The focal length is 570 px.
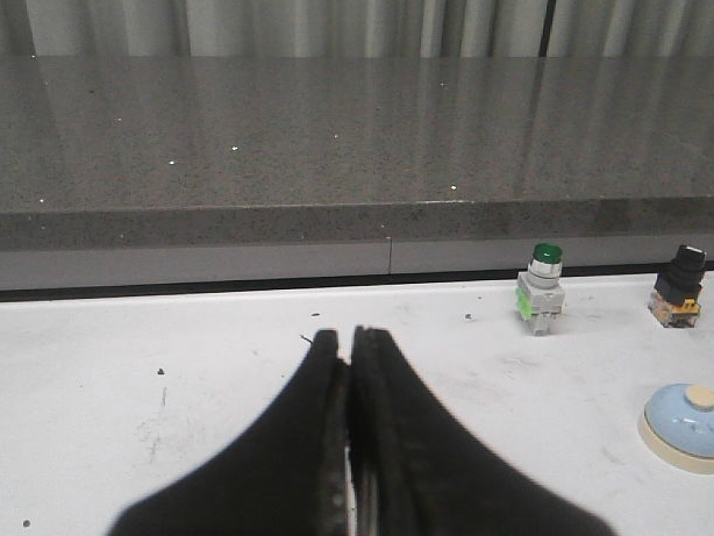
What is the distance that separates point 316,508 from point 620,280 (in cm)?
60.9

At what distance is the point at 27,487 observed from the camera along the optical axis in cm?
38.1

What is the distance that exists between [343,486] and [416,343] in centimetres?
44.0

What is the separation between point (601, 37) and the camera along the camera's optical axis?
43.84 inches

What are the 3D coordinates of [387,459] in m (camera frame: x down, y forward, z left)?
(0.026, 0.079, -0.004)

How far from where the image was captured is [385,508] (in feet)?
0.253

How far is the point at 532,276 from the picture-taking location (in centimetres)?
50.2

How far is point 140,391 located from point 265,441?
1.372ft

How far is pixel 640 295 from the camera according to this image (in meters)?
0.581

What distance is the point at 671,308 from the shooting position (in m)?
0.528

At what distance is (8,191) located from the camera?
1.771 ft

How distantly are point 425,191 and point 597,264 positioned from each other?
206mm

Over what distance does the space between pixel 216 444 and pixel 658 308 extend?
0.415 metres

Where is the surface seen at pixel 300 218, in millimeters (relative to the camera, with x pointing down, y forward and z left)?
(-47, 536, 53)

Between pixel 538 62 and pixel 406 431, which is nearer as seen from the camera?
pixel 406 431

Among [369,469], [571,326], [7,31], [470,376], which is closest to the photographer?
[369,469]

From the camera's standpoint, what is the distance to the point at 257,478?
2.66 inches

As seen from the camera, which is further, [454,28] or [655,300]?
[454,28]

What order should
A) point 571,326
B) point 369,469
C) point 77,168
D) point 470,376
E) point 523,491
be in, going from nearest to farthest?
point 523,491 < point 369,469 < point 470,376 < point 571,326 < point 77,168

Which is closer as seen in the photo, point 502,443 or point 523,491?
point 523,491

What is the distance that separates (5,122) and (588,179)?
0.695 m

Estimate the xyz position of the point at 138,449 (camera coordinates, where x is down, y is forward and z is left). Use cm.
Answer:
(12.7, 40.9, 15.3)

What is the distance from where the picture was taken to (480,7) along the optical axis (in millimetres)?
1061
